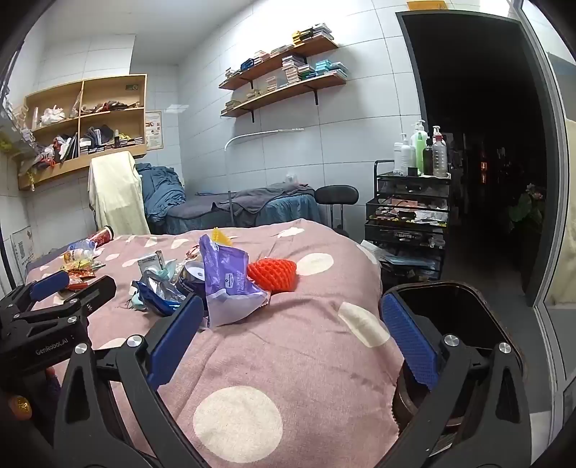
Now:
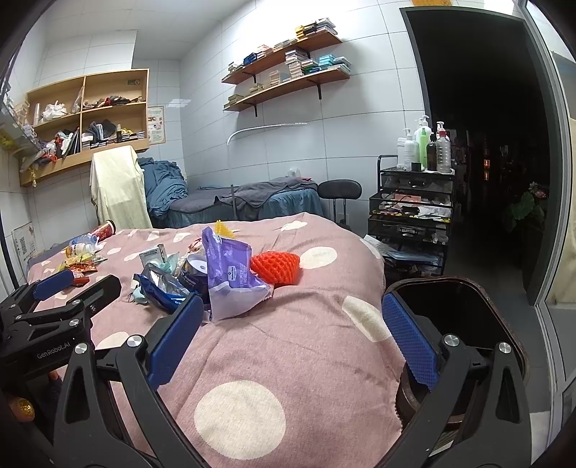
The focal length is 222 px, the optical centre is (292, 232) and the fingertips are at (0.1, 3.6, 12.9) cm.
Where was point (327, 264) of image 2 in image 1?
[324, 270]
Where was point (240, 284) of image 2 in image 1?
[237, 291]
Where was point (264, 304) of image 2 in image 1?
[261, 310]
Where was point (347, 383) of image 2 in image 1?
[344, 388]
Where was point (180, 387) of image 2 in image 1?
[179, 391]
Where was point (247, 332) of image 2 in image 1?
[244, 338]
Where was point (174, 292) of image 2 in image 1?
[172, 299]
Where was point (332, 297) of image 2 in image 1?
[328, 304]
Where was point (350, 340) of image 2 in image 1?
[346, 346]
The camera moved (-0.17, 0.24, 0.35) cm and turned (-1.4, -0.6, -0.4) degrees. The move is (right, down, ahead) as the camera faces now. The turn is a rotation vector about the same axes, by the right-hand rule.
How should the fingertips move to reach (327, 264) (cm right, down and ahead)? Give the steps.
Same point in image 1: (324, 270)
Lens distortion: small
Corrected for the turn = (324, 270) rotated by (1.4, 0.6, 0.4) degrees = (326, 265)
Parallax in x = 326 - 327 = -1 px, too small to triangulate
Depth by eye ≈ 35.7 cm
Right of the camera = (x - centre x) · depth / focal length = (327 - 292) · 35.7 / 222 = 5.6 cm
Down from the camera = (y - centre y) · depth / focal length = (264 - 232) · 35.7 / 222 = 5.1 cm
From the fingertips = (right, down, depth) - fingertips = (5.6, 5.1, 35.7) - (0.1, 3.6, 12.9) = (5.5, 1.5, 22.8) cm
Between the fingers? no
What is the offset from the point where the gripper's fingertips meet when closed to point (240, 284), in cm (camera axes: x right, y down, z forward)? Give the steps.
Same point in image 1: (237, 291)
Lens distortion: small
Corrected for the turn = (237, 291) rotated by (1.4, 0.6, 0.4) degrees = (239, 285)
Parallax in x = 239 - 240 = -1 px, too small to triangulate
Depth by eye ≈ 24.0 cm
Right of the camera ≈ -5.9 cm
Down from the camera ≈ 5.8 cm
From the fingertips = (right, down, depth) - fingertips = (-5.9, 5.8, 24.0) - (0.1, 3.6, 12.9) = (-6.0, 2.2, 11.1) cm
Between the fingers? no
